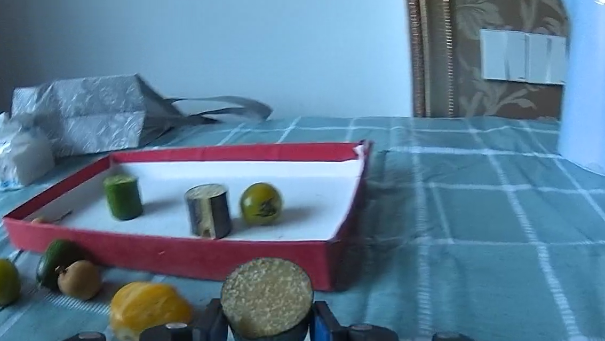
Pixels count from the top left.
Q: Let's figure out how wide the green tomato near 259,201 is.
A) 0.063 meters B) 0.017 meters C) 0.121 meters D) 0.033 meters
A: D
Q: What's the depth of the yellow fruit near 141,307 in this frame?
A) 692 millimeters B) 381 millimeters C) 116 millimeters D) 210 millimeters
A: D
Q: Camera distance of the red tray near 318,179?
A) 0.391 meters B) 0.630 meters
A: A
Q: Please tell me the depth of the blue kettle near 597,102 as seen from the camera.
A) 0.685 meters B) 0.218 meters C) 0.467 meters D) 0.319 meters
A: D
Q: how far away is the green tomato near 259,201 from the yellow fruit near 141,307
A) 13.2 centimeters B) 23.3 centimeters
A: A
